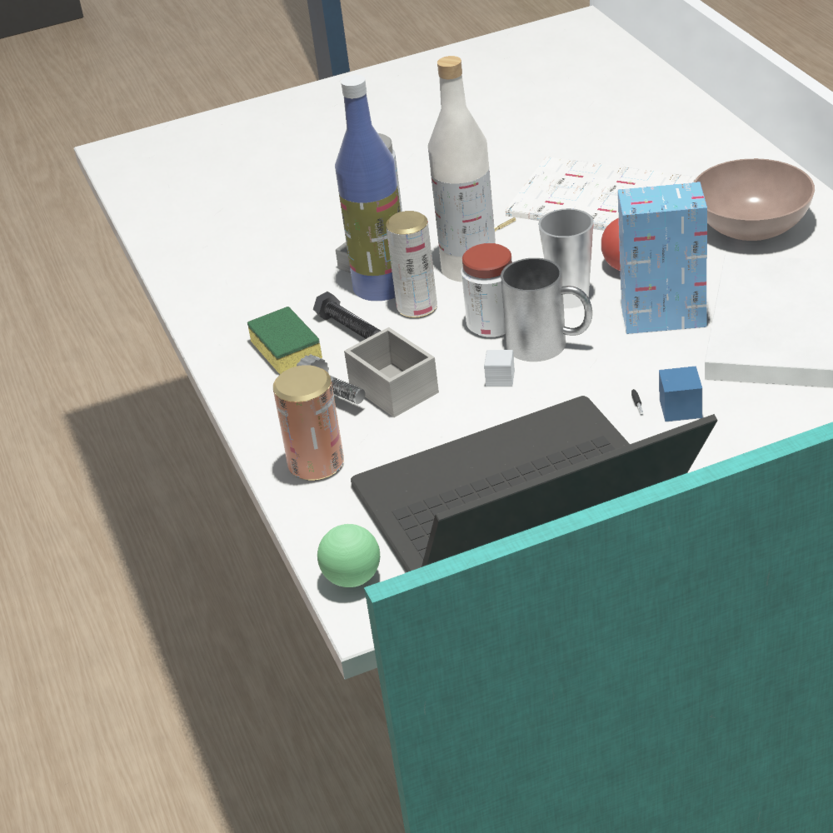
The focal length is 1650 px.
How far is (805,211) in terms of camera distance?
2.163 metres

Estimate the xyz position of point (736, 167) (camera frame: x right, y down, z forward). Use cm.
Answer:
(43.8, -34.0, 225.9)

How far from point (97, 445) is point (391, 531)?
4.784 ft

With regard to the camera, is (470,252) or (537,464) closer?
(537,464)

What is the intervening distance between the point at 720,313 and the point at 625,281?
0.126m

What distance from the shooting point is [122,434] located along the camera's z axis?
3.154 metres

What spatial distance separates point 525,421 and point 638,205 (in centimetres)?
29.6

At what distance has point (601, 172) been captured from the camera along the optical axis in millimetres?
2362

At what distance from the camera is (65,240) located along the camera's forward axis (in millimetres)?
3754

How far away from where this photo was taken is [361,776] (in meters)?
2.433

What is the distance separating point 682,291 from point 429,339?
323 millimetres

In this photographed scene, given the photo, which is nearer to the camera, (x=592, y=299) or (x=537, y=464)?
(x=537, y=464)

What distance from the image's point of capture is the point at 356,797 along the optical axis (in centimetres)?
240.4

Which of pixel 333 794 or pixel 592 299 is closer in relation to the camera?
pixel 592 299

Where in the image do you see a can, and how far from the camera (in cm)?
[308,422], 184.2 cm

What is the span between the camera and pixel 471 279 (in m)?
2.039

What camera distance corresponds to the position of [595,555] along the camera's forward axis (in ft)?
4.659

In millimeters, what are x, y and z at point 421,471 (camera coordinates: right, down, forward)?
(5, 62, 1873)
